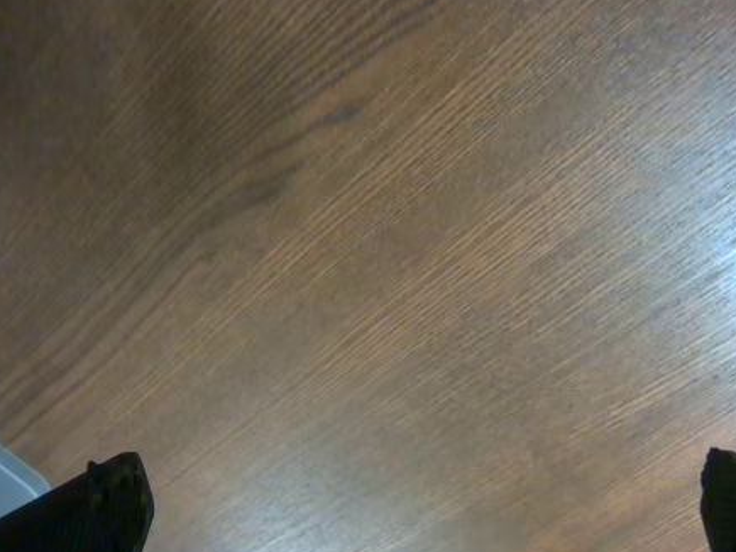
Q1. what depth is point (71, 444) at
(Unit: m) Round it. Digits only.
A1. 0.31

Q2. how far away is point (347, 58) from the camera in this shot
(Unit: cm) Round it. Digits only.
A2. 22

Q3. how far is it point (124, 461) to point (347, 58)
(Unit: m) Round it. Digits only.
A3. 0.18

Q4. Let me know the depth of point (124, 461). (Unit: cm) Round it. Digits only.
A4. 10

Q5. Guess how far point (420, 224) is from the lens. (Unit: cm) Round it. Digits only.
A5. 24

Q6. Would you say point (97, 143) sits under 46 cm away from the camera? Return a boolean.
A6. true

